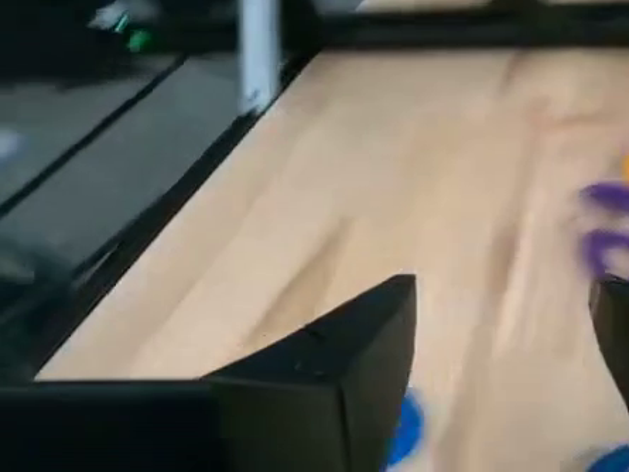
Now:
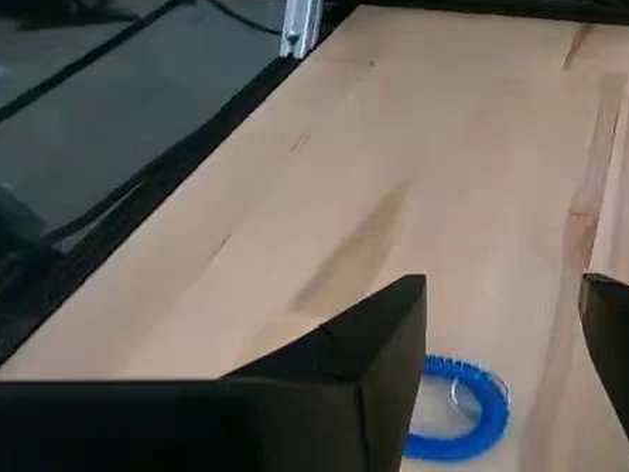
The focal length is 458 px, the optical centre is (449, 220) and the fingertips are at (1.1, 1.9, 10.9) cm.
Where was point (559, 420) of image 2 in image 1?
[476, 425]
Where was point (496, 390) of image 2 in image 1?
[414, 399]
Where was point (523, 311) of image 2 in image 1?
[448, 328]
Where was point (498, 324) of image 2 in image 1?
[425, 340]
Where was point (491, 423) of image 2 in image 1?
[407, 428]
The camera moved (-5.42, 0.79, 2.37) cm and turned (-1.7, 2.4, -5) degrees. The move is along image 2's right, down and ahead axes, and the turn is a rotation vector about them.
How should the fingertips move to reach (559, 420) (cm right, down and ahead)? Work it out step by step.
Same point in image 1: (476, 425)
Lens distortion: small
Corrected for the turn = (476, 425) rotated by (1.7, -2.4, 5) degrees = (439, 409)
Parallax in x = 439 - 559 = -120 px
Pixels from centre = 439 - 449 = -10 px
Depth = (focal length * move right - pixels from centre * move ahead) / parallax = (458 * (-5.42) - (-10) * 2.37) / (-120) = (-2482.36 - (-23.7)) / (-120) = -2458.66 / (-120) = 20.5 cm
Right of the camera = (x - centre x) * depth / focal length = (559 - 449) * 20.5 / 458 = 4.9 cm
Down from the camera = (y - centre y) * depth / focal length = (420 - 220) * 20.5 / 458 = 9.0 cm
From the fingertips = (right, down, depth) - fingertips = (4.9, 9.0, 20.5) - (1.1, 1.9, 10.9) = (3.8, 7.1, 9.6) cm
Between the fingers? no
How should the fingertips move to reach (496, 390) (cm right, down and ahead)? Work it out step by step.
Same point in image 1: (414, 399)
Lens distortion: small
Corrected for the turn = (414, 399) rotated by (1.7, -2.4, 5) degrees = (380, 380)
Parallax in x = 380 - 496 = -116 px
Pixels from centre = 380 - 449 = -69 px
Depth = (focal length * move right - pixels from centre * move ahead) / parallax = (458 * (-5.42) - (-69) * 2.37) / (-116) = (-2482.36 - (-163.53)) / (-116) = -2318.83 / (-116) = 20.0 cm
Right of the camera = (x - centre x) * depth / focal length = (496 - 449) * 20.0 / 458 = 2.1 cm
Down from the camera = (y - centre y) * depth / focal length = (390 - 220) * 20.0 / 458 = 7.4 cm
From the fingertips = (right, down, depth) - fingertips = (2.1, 7.4, 20.0) - (1.1, 1.9, 10.9) = (1.0, 5.5, 9.1) cm
Between the fingers? no
